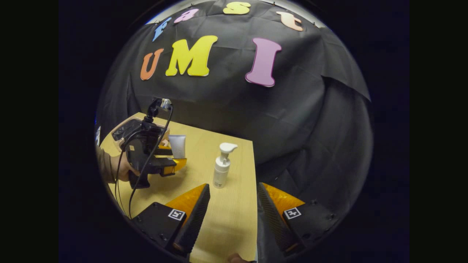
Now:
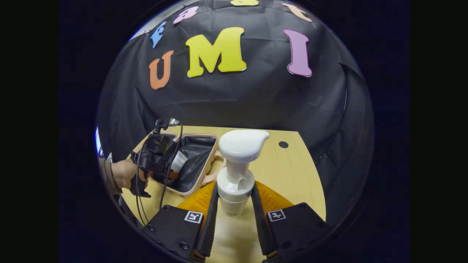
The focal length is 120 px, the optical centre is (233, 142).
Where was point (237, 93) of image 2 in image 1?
[196, 97]
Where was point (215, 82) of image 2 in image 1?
[182, 83]
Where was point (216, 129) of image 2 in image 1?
[177, 125]
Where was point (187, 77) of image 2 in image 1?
[165, 75]
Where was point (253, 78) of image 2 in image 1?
[212, 84]
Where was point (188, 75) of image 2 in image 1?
[166, 74]
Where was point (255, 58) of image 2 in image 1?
[218, 65]
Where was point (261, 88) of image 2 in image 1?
[217, 95]
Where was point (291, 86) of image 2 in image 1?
[247, 95]
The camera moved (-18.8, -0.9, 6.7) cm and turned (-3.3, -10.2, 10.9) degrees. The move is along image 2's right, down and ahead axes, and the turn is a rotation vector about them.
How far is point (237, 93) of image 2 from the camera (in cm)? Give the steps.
Same point in image 1: (196, 97)
Lens distortion: too large to triangulate
Depth by eye: about 62.2 cm
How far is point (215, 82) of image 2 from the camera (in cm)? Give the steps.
Same point in image 1: (182, 83)
Lens distortion: too large to triangulate
Depth by eye: about 60.0 cm
